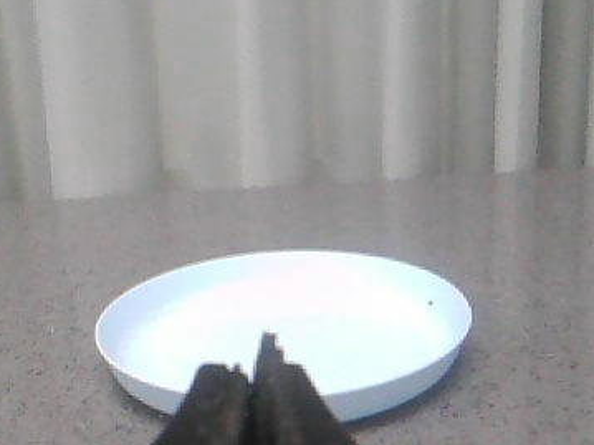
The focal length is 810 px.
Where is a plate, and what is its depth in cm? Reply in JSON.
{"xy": [376, 326], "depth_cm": 43.1}
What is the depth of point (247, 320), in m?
0.452
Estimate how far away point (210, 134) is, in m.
0.764
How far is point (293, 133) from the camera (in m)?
0.758
